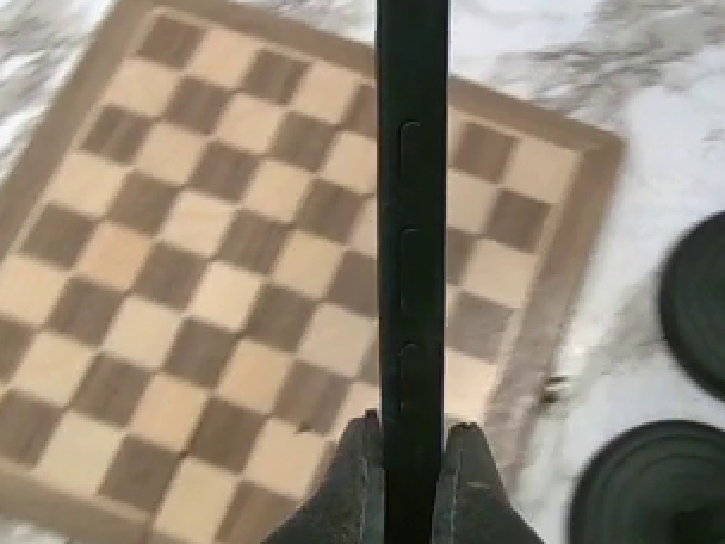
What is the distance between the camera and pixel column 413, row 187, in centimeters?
~10.3 cm

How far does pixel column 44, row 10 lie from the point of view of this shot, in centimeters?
~55.9 cm

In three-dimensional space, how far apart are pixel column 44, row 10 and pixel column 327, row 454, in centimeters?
~31.3 cm

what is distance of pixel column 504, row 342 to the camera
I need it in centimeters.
~44.6 cm

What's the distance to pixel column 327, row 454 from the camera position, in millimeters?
~426 mm

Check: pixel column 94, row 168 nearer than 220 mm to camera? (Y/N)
N

